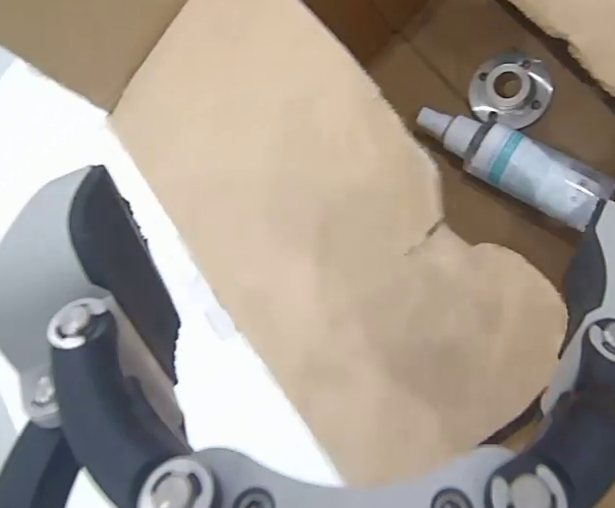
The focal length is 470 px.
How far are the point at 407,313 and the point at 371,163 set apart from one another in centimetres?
6.1

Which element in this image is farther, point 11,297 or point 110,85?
point 110,85

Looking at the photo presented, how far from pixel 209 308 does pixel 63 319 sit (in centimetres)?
34.8

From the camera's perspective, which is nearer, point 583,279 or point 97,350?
point 97,350

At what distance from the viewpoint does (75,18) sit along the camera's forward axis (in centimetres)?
22.3

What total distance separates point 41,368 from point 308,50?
158 millimetres

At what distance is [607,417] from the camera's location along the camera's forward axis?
69 millimetres

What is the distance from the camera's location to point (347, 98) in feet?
0.619

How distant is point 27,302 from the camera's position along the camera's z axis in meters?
0.088

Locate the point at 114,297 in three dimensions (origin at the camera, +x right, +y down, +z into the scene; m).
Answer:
(-0.035, 0.008, 0.092)

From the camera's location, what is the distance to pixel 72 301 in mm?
89

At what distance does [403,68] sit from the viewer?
0.336 metres

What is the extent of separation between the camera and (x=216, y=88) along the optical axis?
219mm

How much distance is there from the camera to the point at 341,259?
0.639 feet

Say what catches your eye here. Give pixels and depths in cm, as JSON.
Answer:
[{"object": "round metal flange", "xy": [510, 87], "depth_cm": 29.9}, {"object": "white tube", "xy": [522, 163], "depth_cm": 27.4}]

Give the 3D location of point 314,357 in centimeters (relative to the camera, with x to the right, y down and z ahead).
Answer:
(0.3, 4.2, 20.2)

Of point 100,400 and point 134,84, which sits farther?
point 134,84

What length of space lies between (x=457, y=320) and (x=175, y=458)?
0.126m
